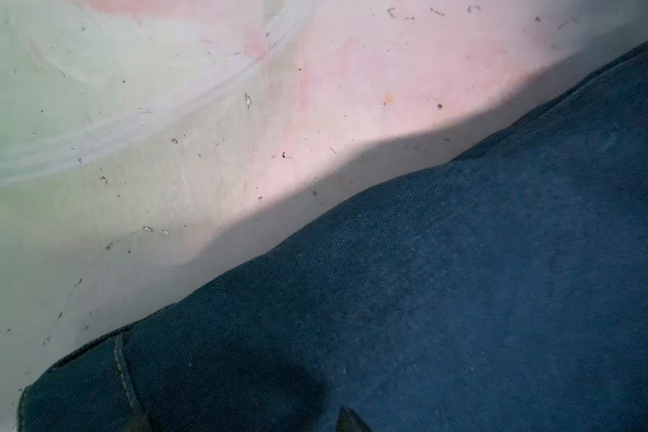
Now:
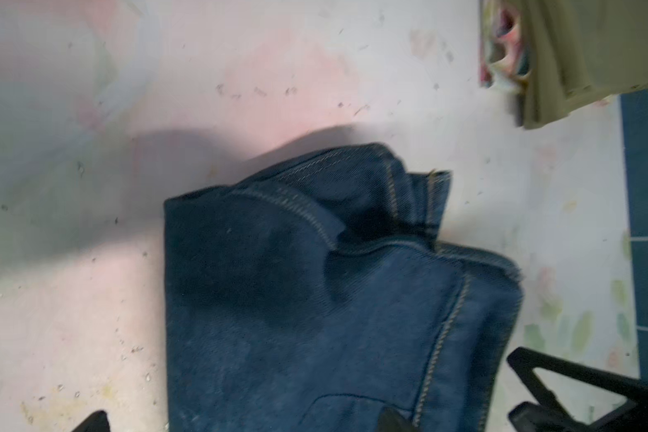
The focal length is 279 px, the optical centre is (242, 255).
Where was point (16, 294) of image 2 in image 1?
[181, 233]
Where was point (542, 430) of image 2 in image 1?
moved
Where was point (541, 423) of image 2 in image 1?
moved
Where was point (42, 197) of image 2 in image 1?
[211, 129]
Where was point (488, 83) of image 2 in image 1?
out of view
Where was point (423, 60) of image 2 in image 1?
out of view
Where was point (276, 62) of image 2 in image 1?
out of view
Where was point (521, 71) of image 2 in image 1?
out of view
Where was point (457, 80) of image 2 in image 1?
out of view
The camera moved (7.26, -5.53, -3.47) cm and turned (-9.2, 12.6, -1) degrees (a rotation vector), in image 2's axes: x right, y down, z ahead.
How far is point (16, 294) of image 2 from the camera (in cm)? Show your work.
Same point in image 1: (181, 233)
Lens distortion: small
Corrected for the turn = (181, 233) rotated by (9.2, -12.6, 1) degrees = (110, 181)
Disparity in y = 181 - 294 = -113 px
Pixels from centre = 181 - 255 = -74 px
Depth = (focal length × move down - pixels from centre × move ahead) / disparity = (279 × (-5.53) - (-74) × (-3.47)) / (-113) = (-1542.87 - 256.78) / (-113) = -1799.65 / (-113) = 15.9 cm
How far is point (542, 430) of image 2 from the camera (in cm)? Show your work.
Same point in image 1: it moved, so can't triangulate
Depth ≈ 18.6 cm
